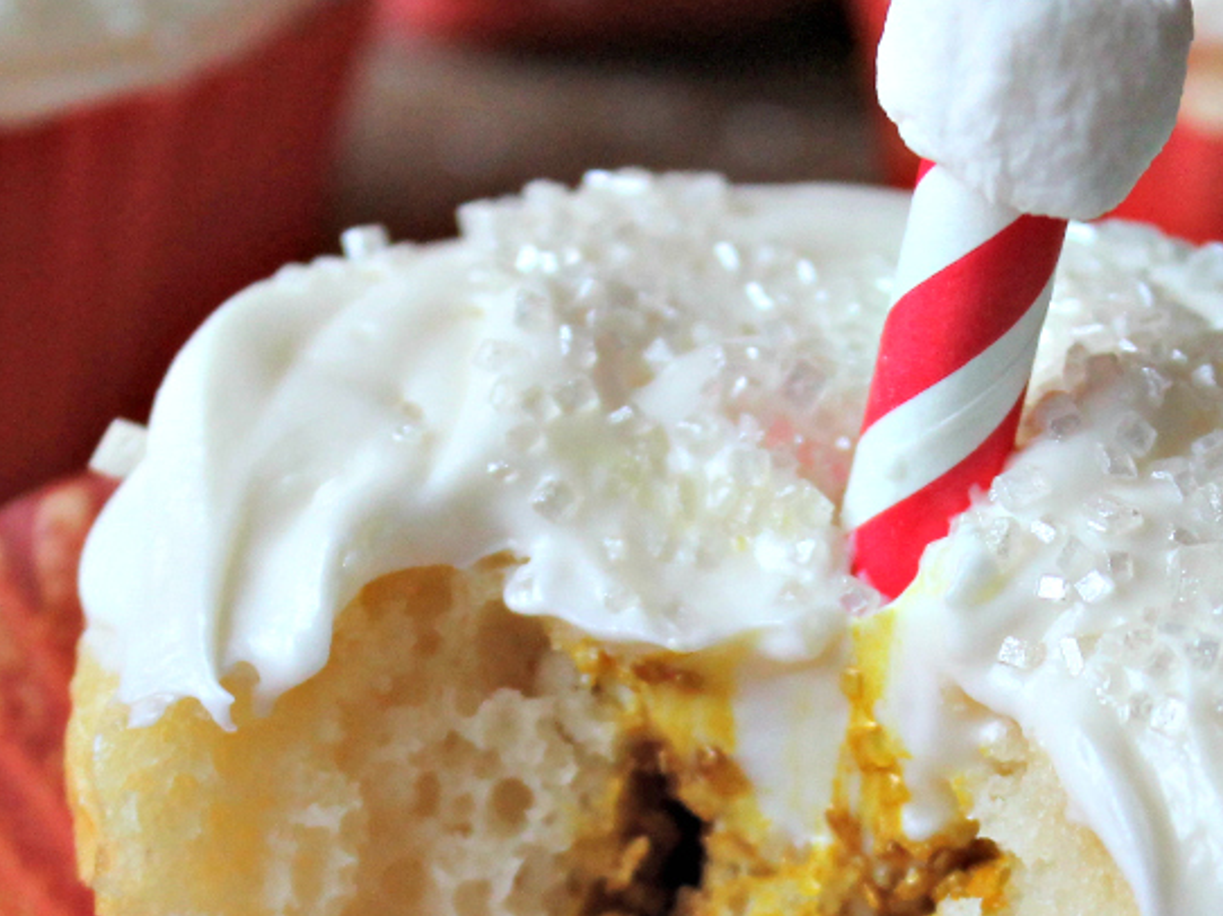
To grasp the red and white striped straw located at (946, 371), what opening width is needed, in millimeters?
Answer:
7 mm.
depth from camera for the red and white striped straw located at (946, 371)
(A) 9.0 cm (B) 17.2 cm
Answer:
B
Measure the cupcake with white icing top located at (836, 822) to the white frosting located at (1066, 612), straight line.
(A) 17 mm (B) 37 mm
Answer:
A
